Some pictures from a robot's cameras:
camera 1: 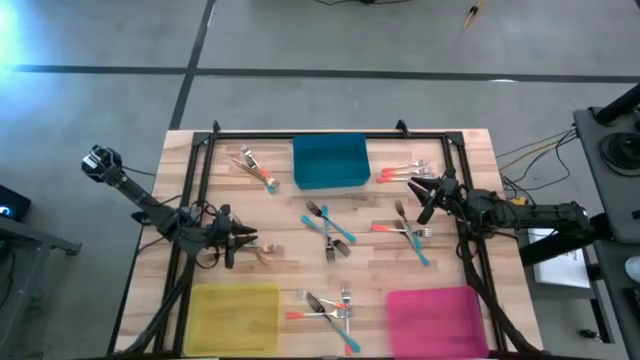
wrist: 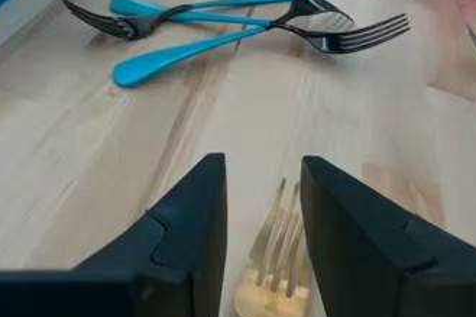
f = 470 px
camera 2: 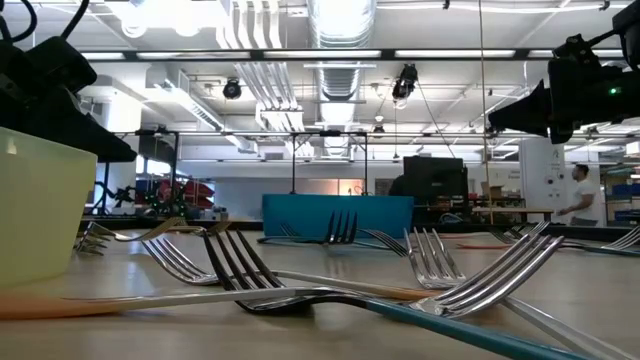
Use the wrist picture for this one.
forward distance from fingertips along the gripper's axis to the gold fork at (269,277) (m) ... 0.060
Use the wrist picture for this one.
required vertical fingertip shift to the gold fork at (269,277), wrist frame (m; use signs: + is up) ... -0.083
